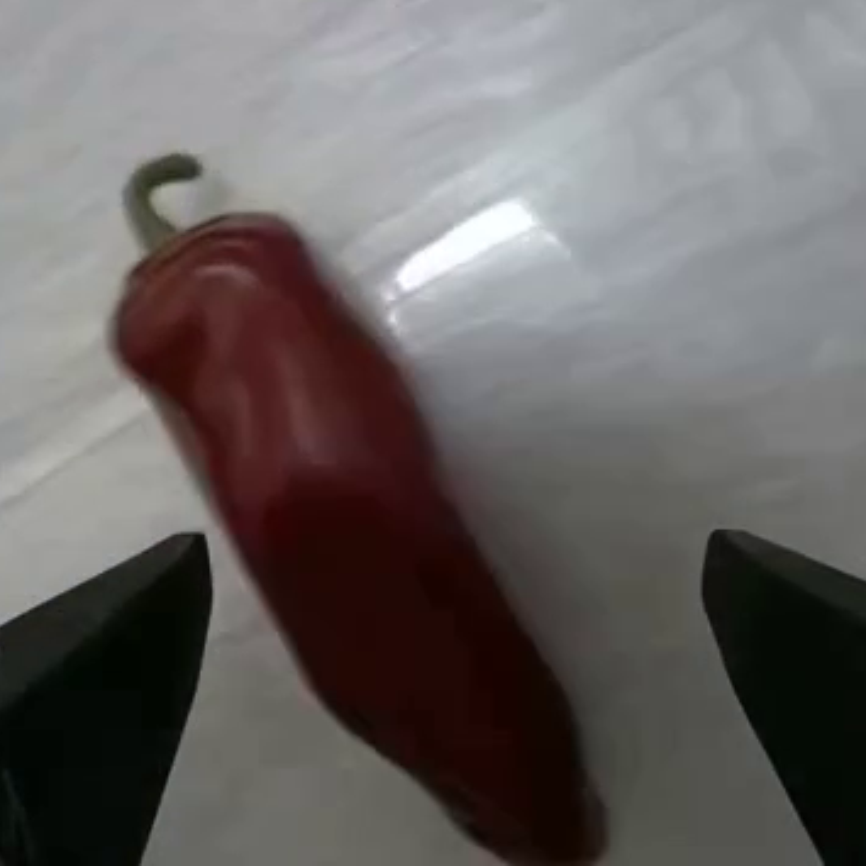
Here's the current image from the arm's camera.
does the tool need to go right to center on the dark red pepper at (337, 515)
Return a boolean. false
